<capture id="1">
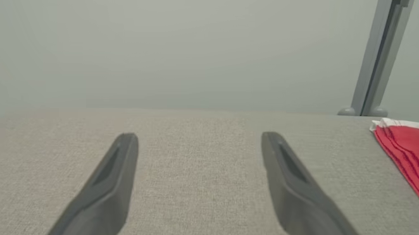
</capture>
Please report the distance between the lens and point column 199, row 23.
67 centimeters.
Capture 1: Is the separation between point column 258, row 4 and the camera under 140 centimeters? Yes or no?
Yes.
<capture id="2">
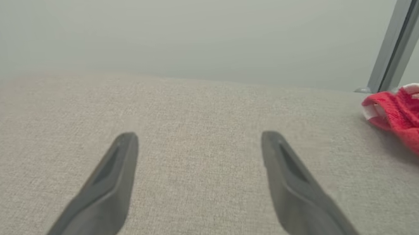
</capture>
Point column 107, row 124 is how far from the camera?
32 centimeters.
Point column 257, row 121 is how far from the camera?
33 centimeters.
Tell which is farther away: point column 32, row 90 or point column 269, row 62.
Point column 269, row 62.
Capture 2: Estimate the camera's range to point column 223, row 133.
31 centimeters.
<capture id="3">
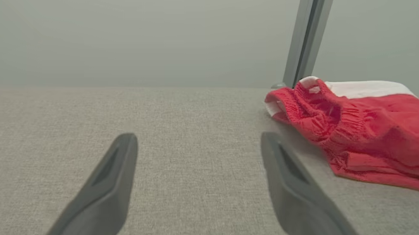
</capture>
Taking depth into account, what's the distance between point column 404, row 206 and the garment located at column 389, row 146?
5 centimeters.
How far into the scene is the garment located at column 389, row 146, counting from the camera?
24 centimeters.
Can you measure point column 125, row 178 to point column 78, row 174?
18 centimeters.
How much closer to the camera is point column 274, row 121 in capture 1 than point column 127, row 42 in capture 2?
30 centimeters.
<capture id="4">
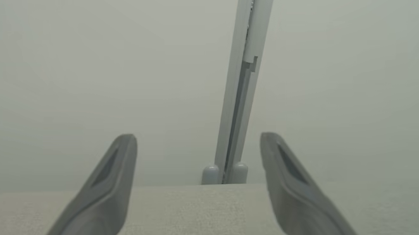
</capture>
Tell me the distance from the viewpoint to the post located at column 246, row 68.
70 centimeters.
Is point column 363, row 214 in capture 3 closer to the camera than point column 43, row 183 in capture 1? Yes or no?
Yes.
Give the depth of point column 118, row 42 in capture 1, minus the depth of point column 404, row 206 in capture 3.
46 centimeters.
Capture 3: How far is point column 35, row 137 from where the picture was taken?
28 centimeters.
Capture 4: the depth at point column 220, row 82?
68 centimeters.
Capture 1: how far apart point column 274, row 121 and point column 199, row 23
35 centimeters.
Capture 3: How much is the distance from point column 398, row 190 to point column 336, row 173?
5 centimeters.
